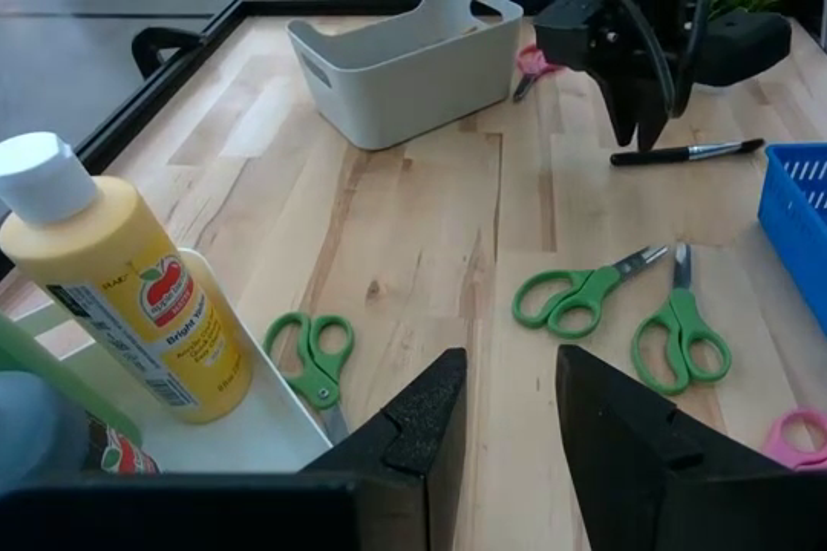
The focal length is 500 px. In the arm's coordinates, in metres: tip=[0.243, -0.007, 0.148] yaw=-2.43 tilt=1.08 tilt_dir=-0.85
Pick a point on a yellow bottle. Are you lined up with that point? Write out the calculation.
Yellow bottle: pixel (83, 238)
Going straight down, the gripper lands: below the picture
Error right in the picture ~ -0.151 m
Error up in the picture ~ 0.073 m
Picture right, in the arm's axes = (cos(yaw), sin(yaw)) = (cos(-2.43), sin(-2.43)) = (-0.757, -0.653)
Picture up, in the arm's axes = (-sin(yaw), cos(yaw)) = (0.653, -0.757)
Move = error right * picture right + error up * picture up = -0.151 * (-0.757, -0.653) + 0.073 * (0.653, -0.757) = (0.162, 0.043) m
New position = tip + move = (0.243, -0.007) + (0.162, 0.043) = (0.405, 0.036) m
Distance to move = sqrt(0.162**2 + 0.043**2) = 0.168 m
Lined up (within 0.02 m)? 0.168 >= 0.02, so no
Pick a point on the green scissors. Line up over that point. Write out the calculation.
Green scissors: pixel (679, 319)
Going straight down, the gripper lands: below the picture
Error right in the picture ~ 0.119 m
Error up in the picture ~ 0.130 m
Picture right, in the arm's axes = (cos(yaw), sin(yaw)) = (cos(-2.43), sin(-2.43)) = (-0.757, -0.653)
Picture up, in the arm's axes = (-sin(yaw), cos(yaw)) = (0.653, -0.757)
Move = error right * picture right + error up * picture up = 0.119 * (-0.757, -0.653) + 0.130 * (0.653, -0.757) = (-0.005, -0.176) m
New position = tip + move = (0.243, -0.007) + (-0.005, -0.176) = (0.238, -0.183) m
Distance to move = sqrt((-0.005)**2 + (-0.176)**2) = 0.176 m
Already lined up (within 0.02 m)? 0.176 >= 0.02, so no
